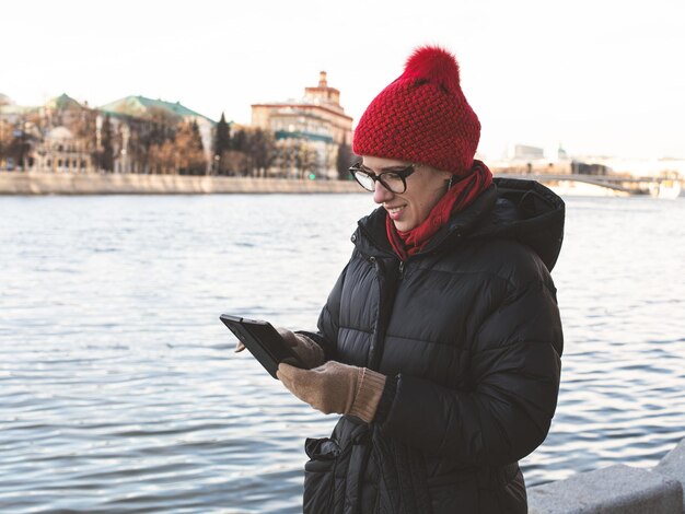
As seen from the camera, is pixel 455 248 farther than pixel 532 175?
No

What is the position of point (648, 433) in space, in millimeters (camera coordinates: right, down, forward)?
(1550, 895, 5219)

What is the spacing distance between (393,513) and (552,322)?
1.14ft

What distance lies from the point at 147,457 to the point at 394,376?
3591 mm

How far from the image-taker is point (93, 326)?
8852mm

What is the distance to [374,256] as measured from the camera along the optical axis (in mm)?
1547

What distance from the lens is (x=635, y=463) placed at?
15.5 ft

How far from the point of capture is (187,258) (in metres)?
17.3

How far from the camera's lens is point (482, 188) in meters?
1.54

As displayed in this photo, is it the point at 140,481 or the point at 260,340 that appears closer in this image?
the point at 260,340

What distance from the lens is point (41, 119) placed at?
6088cm

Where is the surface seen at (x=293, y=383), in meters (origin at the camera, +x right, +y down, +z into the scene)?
(-0.07, 0.17, 1.38)

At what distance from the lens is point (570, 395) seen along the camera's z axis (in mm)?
6023

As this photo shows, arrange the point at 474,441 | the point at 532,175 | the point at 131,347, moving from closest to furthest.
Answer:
the point at 474,441, the point at 131,347, the point at 532,175

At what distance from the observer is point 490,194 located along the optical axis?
1.52 m

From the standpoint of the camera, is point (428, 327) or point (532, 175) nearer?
point (428, 327)

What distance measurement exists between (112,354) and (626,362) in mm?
3660

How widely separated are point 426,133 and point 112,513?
9.86 feet

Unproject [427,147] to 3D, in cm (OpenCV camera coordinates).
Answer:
(12, -16, 148)

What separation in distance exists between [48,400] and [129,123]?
61.3 metres

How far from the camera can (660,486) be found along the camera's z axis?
2682 mm

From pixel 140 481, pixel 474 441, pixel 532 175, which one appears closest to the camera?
pixel 474 441

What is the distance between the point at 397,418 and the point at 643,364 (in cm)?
615
